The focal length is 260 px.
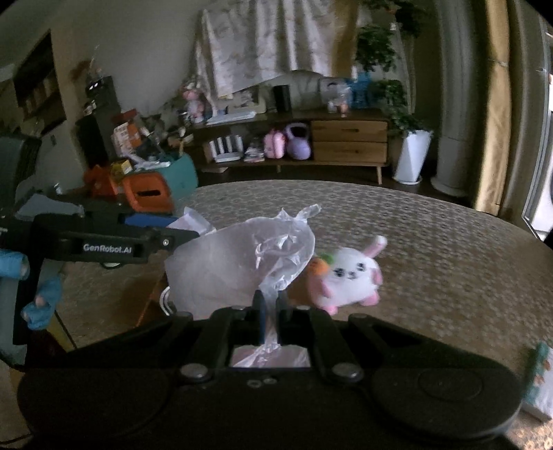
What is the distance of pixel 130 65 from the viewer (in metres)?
1.803

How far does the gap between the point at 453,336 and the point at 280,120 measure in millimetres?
1639

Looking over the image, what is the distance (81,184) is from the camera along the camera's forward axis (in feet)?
8.519

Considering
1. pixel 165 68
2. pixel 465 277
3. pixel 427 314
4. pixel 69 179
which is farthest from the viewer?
pixel 69 179

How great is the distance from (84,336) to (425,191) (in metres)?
1.873

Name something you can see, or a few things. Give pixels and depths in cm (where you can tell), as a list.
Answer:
- carrot (318, 266): 34.3 cm
- small green-and-white packet (539, 381)
- clear plastic bag (238, 273)

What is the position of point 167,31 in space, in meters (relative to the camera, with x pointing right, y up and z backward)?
(-0.897, 1.754, -1.550)

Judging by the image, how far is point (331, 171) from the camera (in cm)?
181.7

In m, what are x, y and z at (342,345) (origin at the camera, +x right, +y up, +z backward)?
(0.020, -0.031, -0.068)

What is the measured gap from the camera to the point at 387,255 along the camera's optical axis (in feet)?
1.483

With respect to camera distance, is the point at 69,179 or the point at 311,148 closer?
the point at 311,148

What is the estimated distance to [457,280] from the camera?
1.210 ft

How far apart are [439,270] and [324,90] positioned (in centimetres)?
165.6

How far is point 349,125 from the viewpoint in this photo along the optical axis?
1469 millimetres

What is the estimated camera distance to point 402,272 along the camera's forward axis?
41.3cm

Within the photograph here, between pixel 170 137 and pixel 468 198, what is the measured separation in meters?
2.276

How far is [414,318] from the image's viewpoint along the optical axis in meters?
0.333

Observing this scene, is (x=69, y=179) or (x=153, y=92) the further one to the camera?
(x=69, y=179)
